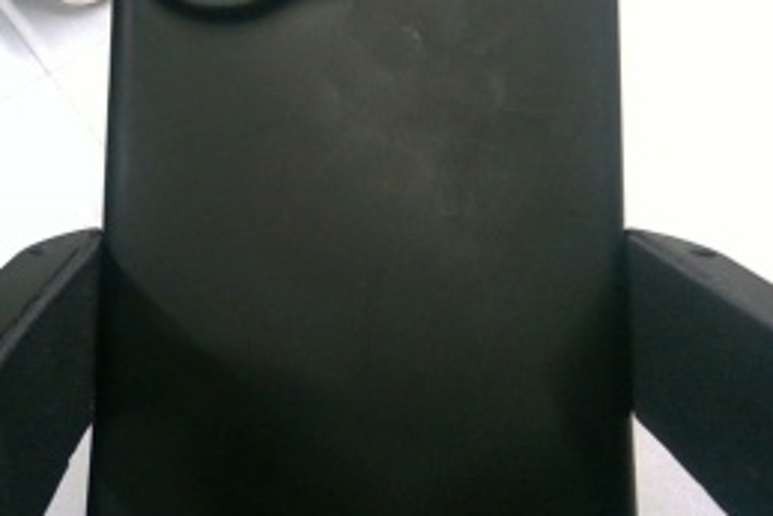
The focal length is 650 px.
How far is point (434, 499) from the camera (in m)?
0.081
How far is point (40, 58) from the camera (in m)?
0.305
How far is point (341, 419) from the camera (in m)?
0.082
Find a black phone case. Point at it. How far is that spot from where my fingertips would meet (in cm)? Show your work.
Where the fingertips would meet: at (348, 284), depth ≈ 11.2 cm
Black phone case: at (362, 439), depth ≈ 8.2 cm
Forward = object depth − fingertip depth = 8.2 − 11.2 = -3.0 cm
Right of the fingertips ≈ -0.1 cm
Down from the fingertips ≈ 1.8 cm
Total distance = √(forward² + right² + down²) = √((-3.0)² + (-0.1)² + 1.8²) = 3.5 cm
